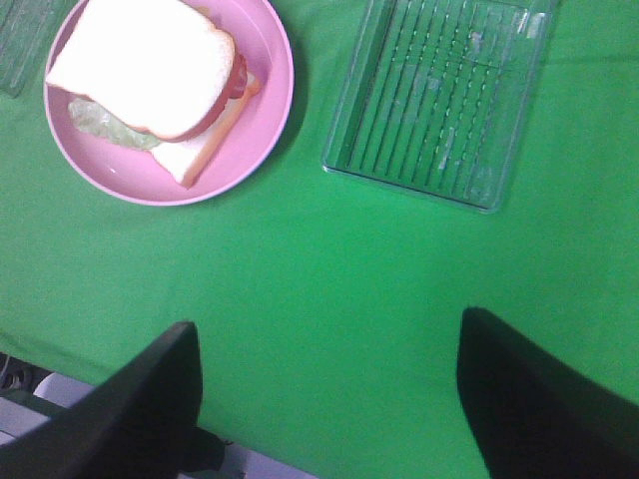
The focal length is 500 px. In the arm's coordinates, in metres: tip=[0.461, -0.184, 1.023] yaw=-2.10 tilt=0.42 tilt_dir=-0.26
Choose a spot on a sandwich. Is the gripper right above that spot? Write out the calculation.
Sandwich: pixel (140, 69)
Spot straight below the gripper: (352, 273)
Error right in the picture ≈ -0.168 m
Error up in the picture ≈ 0.162 m
Picture right, in the arm's axes = (cos(yaw), sin(yaw)) = (cos(-2.10), sin(-2.10)) = (-0.505, -0.863)
Picture up, in the arm's axes = (-sin(yaw), cos(yaw)) = (0.863, -0.505)
Move = error right × picture right + error up × picture up = -0.168 × (-0.505, -0.863) + 0.162 × (0.863, -0.505) = (0.225, 0.063) m
Goal = tip + move = (0.461, -0.184) + (0.225, 0.063) = (0.686, -0.121) m
Length of the move = √(0.225² + 0.063²) = 0.234 m
Lined up (within 0.02 m)? 0.234 ≥ 0.02, so no
